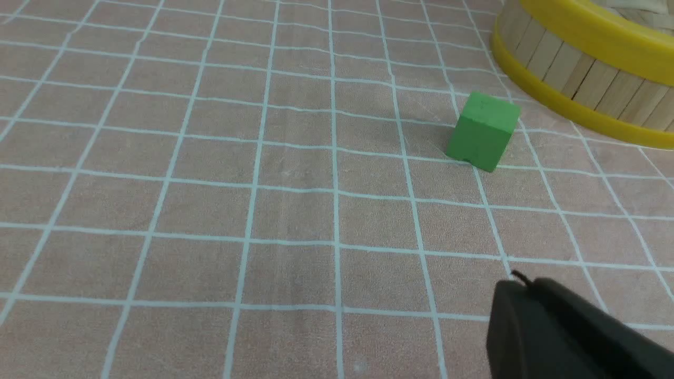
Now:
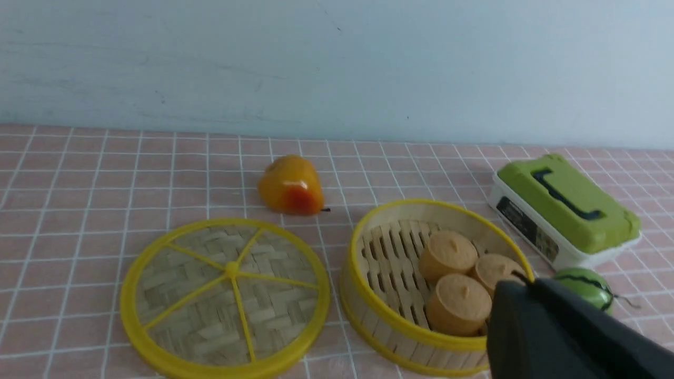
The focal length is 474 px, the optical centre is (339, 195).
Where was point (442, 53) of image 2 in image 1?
out of view
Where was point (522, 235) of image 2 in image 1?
out of view
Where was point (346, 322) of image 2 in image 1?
[501, 76]
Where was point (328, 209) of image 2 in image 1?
out of view
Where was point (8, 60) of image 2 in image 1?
out of view
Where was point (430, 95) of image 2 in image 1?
out of view
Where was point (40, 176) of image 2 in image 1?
out of view
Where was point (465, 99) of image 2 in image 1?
out of view
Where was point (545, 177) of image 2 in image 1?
out of view
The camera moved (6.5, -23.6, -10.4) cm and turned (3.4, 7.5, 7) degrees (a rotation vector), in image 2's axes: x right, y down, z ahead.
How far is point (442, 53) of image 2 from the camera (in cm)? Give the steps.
In image 1: out of view, so can't triangulate
Depth ≈ 75.6 cm
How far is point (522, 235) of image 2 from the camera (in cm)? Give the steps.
In image 1: out of view, so can't triangulate
Depth ≈ 69.7 cm
